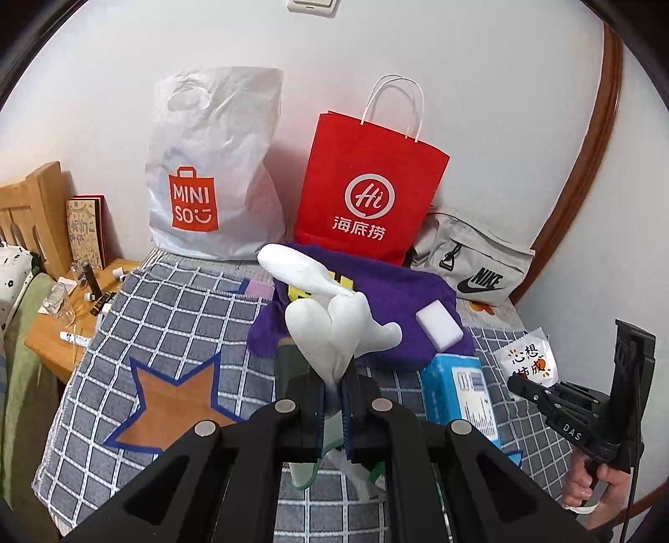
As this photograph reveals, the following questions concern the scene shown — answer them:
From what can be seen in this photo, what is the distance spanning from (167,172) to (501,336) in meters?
0.719

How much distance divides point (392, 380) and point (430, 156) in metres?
0.360

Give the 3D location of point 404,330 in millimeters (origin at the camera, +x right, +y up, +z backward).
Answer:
(126, -67, -421)

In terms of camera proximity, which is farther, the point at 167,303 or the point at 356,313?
the point at 167,303

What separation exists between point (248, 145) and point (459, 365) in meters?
0.414

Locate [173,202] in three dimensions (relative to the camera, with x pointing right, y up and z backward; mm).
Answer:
(-240, 134, -323)

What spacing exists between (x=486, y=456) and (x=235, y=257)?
426 millimetres

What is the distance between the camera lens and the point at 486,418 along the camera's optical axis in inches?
10.48

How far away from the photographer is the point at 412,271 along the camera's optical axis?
50.1 cm

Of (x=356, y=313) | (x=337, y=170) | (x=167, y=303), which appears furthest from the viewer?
(x=337, y=170)

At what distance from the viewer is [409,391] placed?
0.341 metres

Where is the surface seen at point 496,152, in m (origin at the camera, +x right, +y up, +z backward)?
(0.390, 0.324, -0.445)

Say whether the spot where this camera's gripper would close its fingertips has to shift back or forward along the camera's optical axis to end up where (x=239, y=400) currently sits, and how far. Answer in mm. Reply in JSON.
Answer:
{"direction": "forward", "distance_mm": 136}

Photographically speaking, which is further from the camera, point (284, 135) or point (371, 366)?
point (284, 135)

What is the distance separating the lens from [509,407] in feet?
1.112

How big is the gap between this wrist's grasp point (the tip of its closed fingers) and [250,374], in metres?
0.205

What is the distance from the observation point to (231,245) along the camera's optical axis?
0.392m

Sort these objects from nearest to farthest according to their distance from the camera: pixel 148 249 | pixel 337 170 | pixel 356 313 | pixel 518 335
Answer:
pixel 356 313 → pixel 337 170 → pixel 518 335 → pixel 148 249

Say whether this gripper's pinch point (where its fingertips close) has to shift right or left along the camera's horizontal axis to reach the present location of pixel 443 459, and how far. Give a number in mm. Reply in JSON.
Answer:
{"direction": "right", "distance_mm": 33}

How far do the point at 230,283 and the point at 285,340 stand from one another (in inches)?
6.77

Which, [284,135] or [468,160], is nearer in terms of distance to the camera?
[284,135]

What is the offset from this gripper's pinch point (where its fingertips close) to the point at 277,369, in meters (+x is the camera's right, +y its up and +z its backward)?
(-0.057, -0.050, -0.136)

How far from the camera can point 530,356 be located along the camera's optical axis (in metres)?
0.197

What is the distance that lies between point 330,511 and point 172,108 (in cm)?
51.8

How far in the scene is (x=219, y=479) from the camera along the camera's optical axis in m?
0.053

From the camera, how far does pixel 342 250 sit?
0.488 metres

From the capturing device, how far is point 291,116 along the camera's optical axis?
404mm
